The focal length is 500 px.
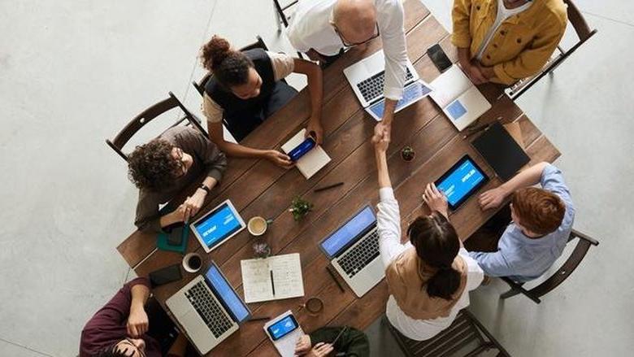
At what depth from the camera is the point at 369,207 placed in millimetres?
2424

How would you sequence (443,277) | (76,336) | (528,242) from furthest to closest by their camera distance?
(76,336) → (528,242) → (443,277)

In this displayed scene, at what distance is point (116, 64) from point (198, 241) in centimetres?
189

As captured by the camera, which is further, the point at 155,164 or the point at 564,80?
the point at 564,80

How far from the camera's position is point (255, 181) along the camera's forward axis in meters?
2.51

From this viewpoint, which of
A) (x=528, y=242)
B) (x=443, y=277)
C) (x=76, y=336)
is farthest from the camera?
(x=76, y=336)

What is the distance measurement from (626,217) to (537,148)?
1.27 meters

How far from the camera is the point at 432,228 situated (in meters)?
1.87

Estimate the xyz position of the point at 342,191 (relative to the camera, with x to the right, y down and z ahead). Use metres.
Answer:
(0.13, 0.06, 2.45)

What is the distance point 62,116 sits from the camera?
3.58 meters

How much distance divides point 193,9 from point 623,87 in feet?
10.3

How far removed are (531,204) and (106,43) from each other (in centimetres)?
315

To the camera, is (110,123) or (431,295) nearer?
(431,295)

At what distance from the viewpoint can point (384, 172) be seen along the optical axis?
2.38m

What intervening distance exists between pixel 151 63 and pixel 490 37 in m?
2.39

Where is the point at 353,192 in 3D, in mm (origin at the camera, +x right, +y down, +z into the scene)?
(178, 68, 2445)

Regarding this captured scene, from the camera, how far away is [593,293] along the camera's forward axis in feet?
10.3

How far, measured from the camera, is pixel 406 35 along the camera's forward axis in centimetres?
262

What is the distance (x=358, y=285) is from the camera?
7.70 ft

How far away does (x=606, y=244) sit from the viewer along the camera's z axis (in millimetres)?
3189

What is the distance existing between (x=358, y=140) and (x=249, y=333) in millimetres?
1079

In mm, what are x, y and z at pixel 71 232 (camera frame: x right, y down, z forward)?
(-1669, 364, 3367)

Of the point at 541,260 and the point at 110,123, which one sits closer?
the point at 541,260
